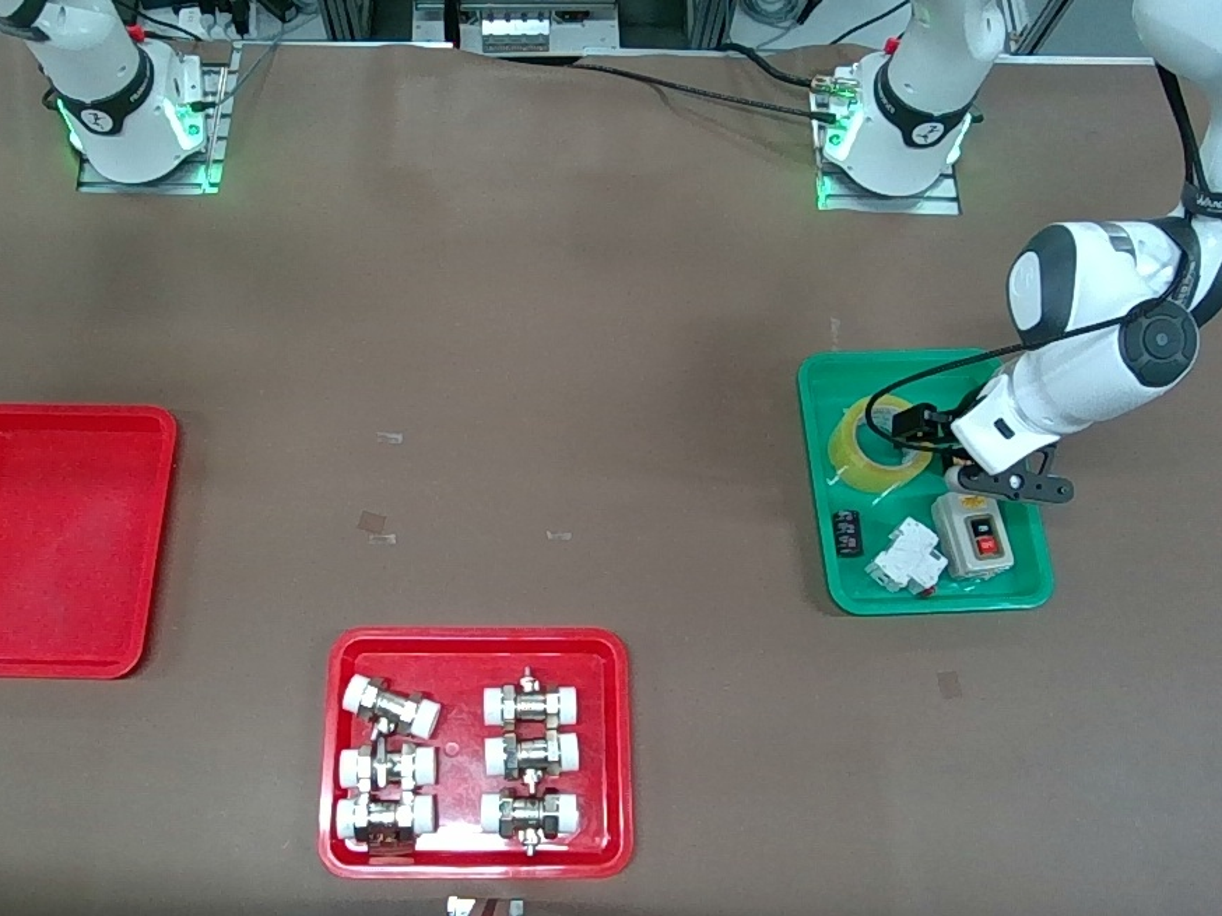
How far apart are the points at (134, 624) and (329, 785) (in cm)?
29.5
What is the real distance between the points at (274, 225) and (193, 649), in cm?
58.4
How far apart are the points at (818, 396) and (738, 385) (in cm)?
10.0
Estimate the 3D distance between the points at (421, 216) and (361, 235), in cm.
8.6
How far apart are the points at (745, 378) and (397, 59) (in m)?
0.690
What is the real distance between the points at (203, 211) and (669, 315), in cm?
65.1
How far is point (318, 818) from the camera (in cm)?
97.1
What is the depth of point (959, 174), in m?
1.275
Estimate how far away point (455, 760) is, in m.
1.020
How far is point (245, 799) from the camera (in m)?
1.003
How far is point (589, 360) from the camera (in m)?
1.182
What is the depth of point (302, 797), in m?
0.999
